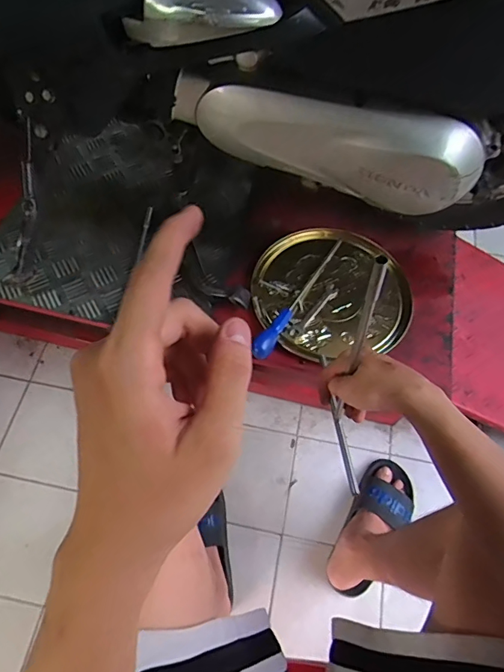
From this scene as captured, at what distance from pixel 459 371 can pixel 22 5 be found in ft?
2.971

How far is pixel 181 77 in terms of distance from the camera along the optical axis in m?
0.515

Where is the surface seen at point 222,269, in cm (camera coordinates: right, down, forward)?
(-4.9, -11.2, 78.7)

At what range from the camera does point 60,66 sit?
51.1cm

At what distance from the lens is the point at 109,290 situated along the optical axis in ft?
2.503

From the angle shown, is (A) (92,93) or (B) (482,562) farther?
(A) (92,93)

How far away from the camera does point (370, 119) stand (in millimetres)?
510

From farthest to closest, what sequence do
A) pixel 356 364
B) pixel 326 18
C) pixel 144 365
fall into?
pixel 356 364 > pixel 326 18 > pixel 144 365

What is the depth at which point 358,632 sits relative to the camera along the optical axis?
1.554ft

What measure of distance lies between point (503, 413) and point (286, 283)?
0.520 meters

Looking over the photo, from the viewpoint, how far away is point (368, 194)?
1.896 feet

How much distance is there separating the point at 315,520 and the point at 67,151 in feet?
2.812

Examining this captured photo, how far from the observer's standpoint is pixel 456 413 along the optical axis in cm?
44.4

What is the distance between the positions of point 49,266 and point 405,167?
22.46 inches

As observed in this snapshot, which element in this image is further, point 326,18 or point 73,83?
point 73,83

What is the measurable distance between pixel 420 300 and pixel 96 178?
64.1cm

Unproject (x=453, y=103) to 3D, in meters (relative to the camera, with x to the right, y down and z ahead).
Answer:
(0.240, -0.277, 0.555)

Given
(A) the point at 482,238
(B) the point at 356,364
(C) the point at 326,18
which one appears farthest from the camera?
(A) the point at 482,238

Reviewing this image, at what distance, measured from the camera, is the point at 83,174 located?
89.2 centimetres

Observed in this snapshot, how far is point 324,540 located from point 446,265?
562mm

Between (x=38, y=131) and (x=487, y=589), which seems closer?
(x=487, y=589)

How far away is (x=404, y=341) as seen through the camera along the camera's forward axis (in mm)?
740

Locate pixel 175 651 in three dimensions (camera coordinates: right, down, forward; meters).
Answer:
(-0.060, 0.251, 0.370)
